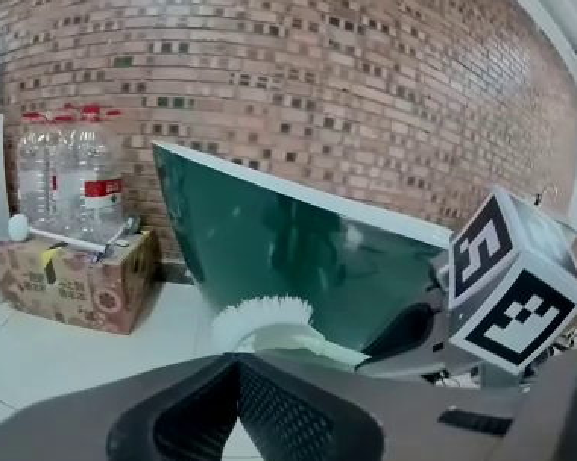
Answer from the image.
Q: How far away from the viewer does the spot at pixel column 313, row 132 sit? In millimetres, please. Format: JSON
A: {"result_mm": 1024}
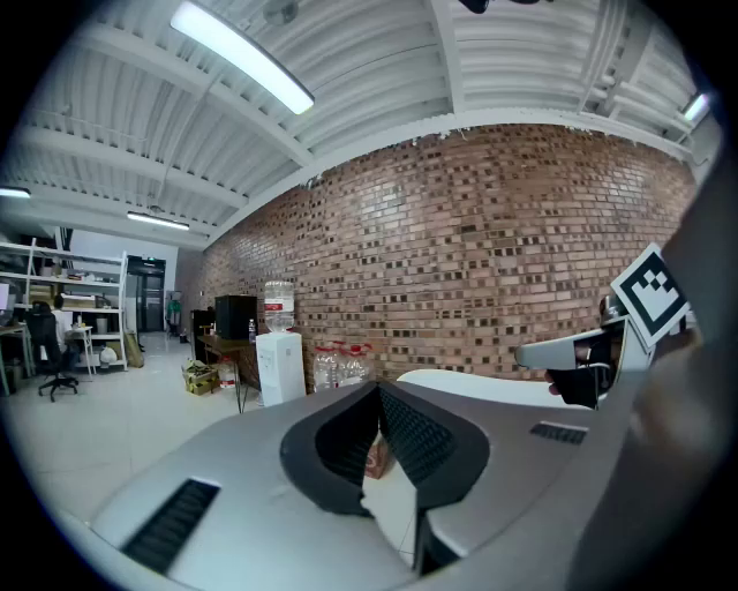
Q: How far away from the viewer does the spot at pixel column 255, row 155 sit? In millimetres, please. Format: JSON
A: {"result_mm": 1589}
